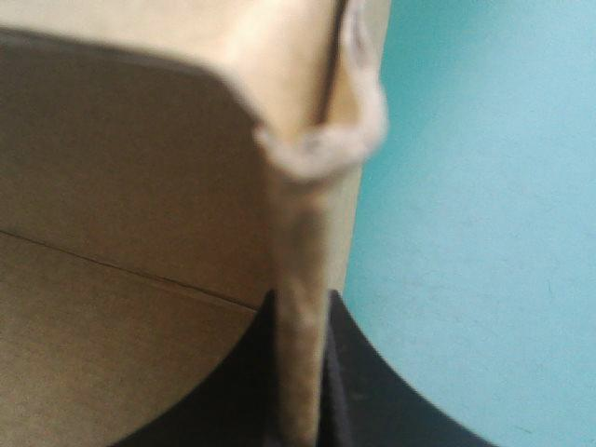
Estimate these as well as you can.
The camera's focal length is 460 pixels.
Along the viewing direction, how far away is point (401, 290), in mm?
Point (401, 290) has a depth from the camera of 228 millimeters.
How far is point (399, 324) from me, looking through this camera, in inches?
Along the camera's viewing axis, point (399, 324) is 8.7 inches out.
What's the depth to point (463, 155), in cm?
From the lens, point (463, 155) is about 26.2 centimeters away.
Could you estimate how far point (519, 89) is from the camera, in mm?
Point (519, 89) has a depth from the camera of 281 millimeters.
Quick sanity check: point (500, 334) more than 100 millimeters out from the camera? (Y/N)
Y
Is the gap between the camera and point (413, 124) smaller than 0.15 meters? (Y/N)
N
